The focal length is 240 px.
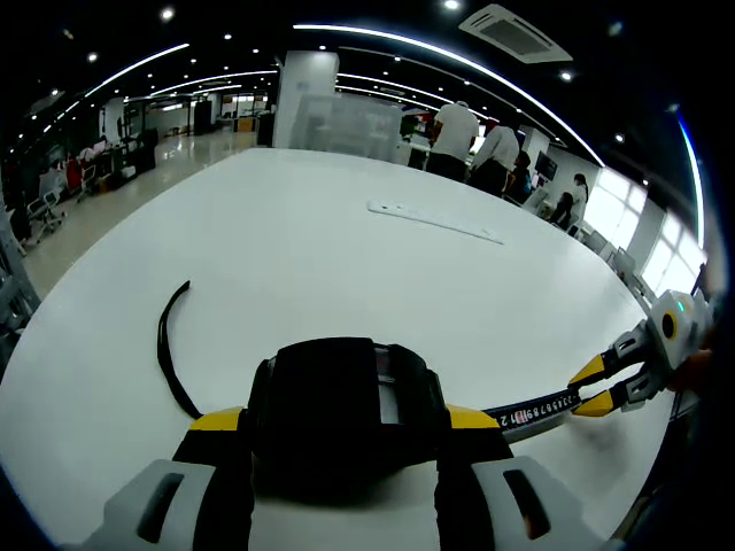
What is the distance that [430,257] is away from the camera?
293mm

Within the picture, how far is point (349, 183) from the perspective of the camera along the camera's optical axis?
474mm

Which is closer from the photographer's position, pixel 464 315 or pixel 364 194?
pixel 464 315

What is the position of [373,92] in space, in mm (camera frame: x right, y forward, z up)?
(386, 4451, 4790)

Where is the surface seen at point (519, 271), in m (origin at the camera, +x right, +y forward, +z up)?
(0.250, 0.316, 0.029)

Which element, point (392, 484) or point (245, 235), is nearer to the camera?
point (392, 484)

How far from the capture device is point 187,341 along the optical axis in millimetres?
155

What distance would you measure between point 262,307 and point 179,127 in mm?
6037

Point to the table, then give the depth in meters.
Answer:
(333, 270), 0.246 meters

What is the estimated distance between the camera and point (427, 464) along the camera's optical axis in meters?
0.119

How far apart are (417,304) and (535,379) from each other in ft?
0.462

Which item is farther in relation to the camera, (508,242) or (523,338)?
(508,242)

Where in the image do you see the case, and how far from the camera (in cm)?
(345, 402), 6.7 cm

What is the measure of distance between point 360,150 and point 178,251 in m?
0.878

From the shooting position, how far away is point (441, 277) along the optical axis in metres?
0.267

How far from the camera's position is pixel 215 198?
1.153 ft

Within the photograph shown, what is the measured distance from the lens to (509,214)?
0.561 m

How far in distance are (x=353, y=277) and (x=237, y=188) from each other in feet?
1.057

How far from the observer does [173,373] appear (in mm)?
131
